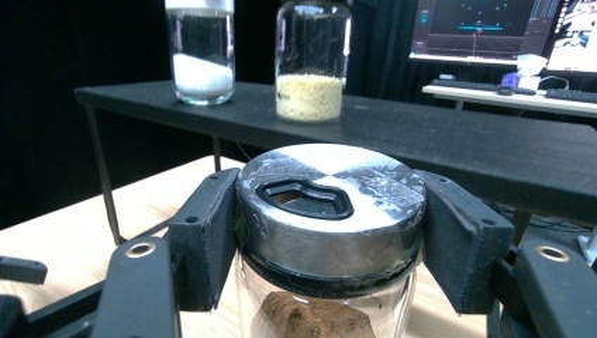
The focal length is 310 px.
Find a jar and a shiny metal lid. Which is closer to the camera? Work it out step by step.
Jar: pixel (314, 20), depth ≈ 21.3 cm
Shiny metal lid: pixel (332, 197), depth ≈ 8.2 cm
Comparison: 8.2 < 21.3
Closer: shiny metal lid
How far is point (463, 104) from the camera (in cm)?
168.2
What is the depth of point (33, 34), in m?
0.894
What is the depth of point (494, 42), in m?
1.486
